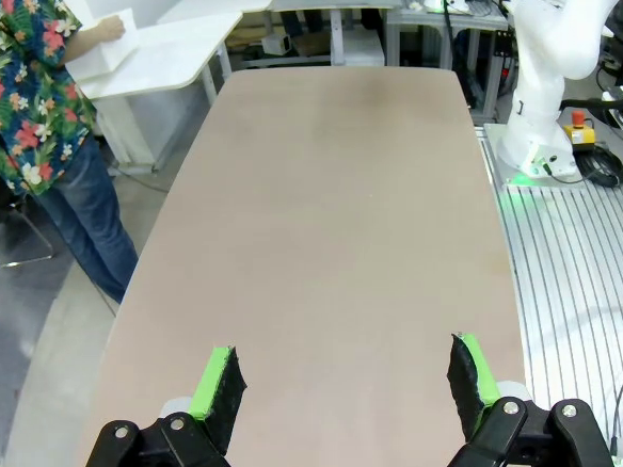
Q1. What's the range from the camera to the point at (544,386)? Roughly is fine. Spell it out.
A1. fifty-four centimetres

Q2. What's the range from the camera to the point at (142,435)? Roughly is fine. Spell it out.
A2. nine centimetres

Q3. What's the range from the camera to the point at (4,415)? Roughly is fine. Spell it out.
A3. one hundred twenty-nine centimetres

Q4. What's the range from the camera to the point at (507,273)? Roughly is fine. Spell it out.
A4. fifty-three centimetres

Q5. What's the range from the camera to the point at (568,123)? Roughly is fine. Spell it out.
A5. eighty-nine centimetres

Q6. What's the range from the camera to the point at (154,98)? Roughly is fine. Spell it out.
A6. two hundred nine centimetres

